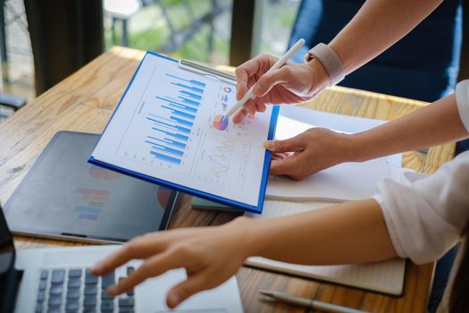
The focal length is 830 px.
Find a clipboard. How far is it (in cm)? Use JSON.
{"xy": [162, 174], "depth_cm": 99.8}
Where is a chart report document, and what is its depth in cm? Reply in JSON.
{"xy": [188, 136], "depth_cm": 107.4}
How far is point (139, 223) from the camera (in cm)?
100.8
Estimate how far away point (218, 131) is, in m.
1.114
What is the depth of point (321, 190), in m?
1.094
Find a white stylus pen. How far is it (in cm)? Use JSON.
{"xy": [271, 69], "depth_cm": 118.8}
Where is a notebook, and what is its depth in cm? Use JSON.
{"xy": [332, 274], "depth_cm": 95.6}
